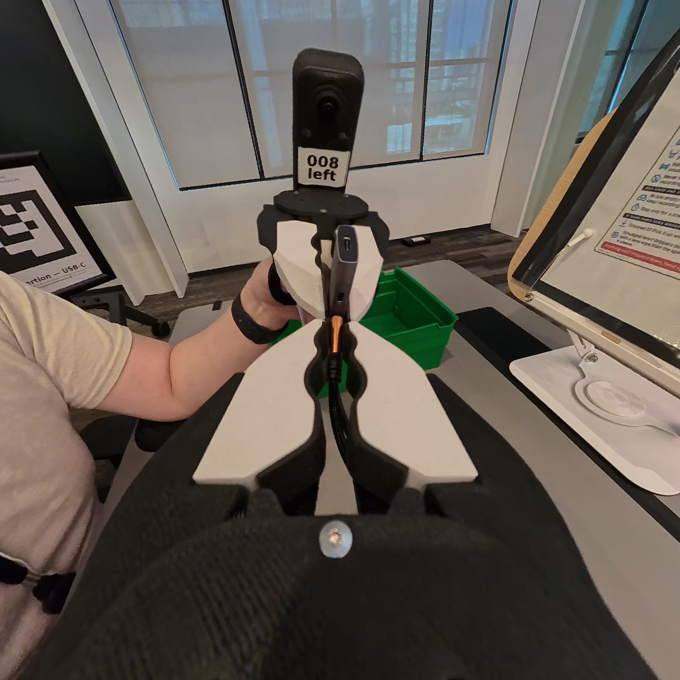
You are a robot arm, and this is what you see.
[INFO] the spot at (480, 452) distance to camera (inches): 2.7
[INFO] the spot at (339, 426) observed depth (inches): 5.1
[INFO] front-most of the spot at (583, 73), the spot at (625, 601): spot at (625, 601)
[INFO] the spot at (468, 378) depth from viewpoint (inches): 18.1
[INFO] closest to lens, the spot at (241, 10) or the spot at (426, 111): spot at (241, 10)
